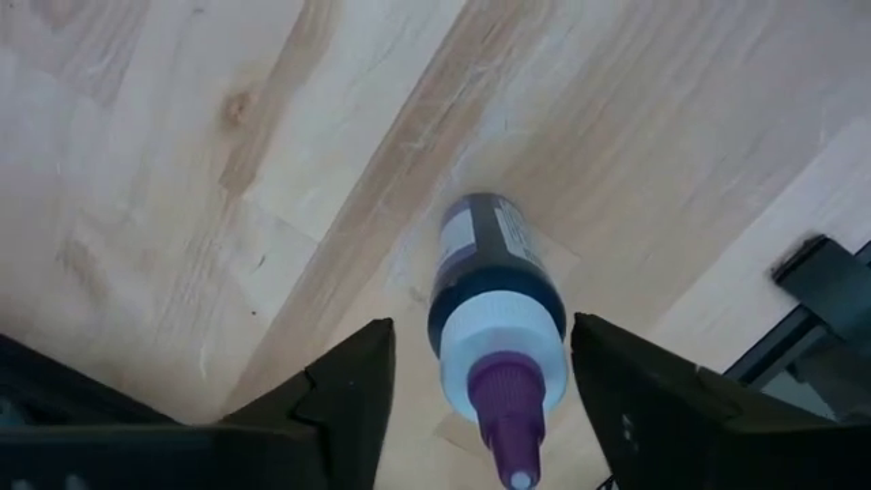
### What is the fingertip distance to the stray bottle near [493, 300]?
0.008 metres

